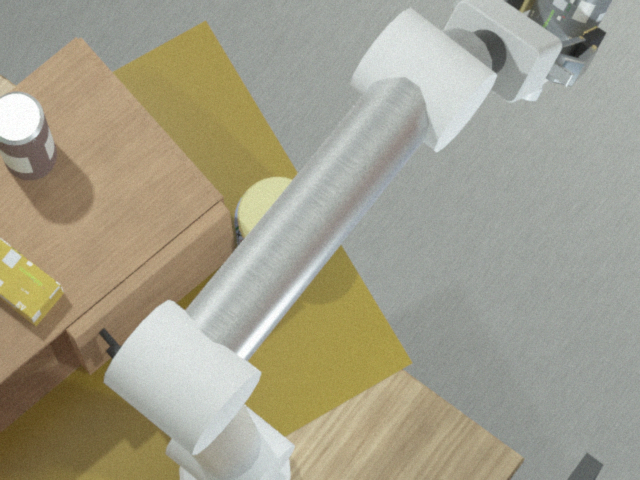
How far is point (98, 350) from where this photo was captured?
279.6 cm

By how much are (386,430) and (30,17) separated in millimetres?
1316

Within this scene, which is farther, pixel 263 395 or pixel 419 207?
pixel 419 207

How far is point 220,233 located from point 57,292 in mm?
189

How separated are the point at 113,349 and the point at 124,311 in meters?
0.04

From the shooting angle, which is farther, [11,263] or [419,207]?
[419,207]

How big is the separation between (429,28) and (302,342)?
60.1cm

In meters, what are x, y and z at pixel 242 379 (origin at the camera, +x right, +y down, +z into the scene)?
(-0.061, 0.110, 2.175)

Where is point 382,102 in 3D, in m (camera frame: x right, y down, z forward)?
(0.052, -0.115, 2.317)

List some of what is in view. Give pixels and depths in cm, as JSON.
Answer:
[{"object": "can", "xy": [25, 137], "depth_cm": 260.0}]

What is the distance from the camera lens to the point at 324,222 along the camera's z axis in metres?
2.26

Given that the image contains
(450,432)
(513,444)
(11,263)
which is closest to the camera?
(11,263)

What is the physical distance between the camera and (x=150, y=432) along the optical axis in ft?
9.34

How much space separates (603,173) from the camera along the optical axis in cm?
389.6

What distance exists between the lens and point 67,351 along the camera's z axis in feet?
9.39

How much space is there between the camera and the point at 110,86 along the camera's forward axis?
2.75 m

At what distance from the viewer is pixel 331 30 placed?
395.0cm

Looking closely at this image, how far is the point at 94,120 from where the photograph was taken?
9.002ft
